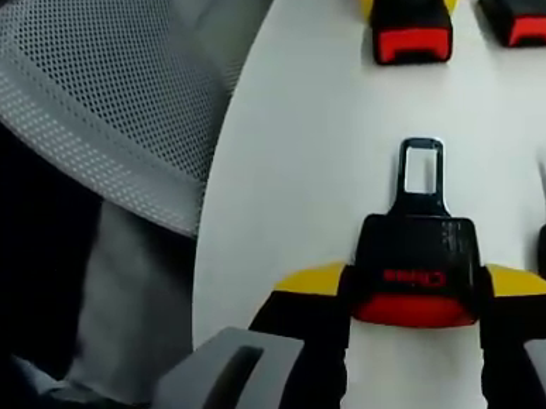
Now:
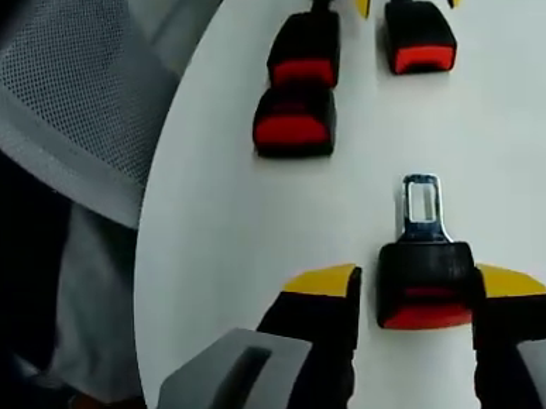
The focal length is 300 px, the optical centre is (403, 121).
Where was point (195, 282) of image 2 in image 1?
hidden
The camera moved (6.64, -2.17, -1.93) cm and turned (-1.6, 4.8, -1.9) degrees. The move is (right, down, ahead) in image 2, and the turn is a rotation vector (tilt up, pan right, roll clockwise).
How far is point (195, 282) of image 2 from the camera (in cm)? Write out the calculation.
Match in image 1: hidden, so can't triangulate
Depth ~ 13.4 cm
